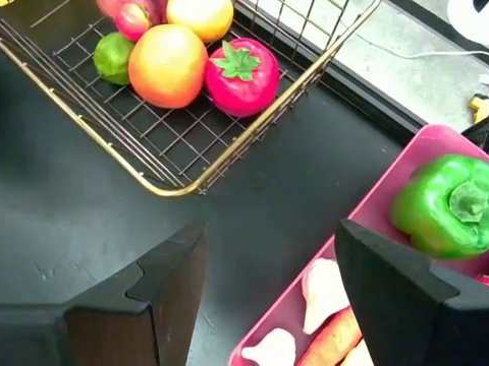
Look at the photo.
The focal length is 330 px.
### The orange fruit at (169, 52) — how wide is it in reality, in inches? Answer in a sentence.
To grasp the orange fruit at (169, 52), the gripper must open about 2.6 inches.

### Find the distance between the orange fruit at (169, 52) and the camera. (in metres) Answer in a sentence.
Looking through the camera, the orange fruit at (169, 52) is about 0.283 metres away.

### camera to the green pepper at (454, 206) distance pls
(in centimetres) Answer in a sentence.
From the viewpoint of this photo, the green pepper at (454, 206) is 23.7 centimetres away.

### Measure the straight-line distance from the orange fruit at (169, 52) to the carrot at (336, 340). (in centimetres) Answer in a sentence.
The segment joining the orange fruit at (169, 52) and the carrot at (336, 340) has a length of 27.2 centimetres.

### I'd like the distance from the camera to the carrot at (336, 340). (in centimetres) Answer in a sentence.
From where the picture was taken, the carrot at (336, 340) is about 25.7 centimetres away.

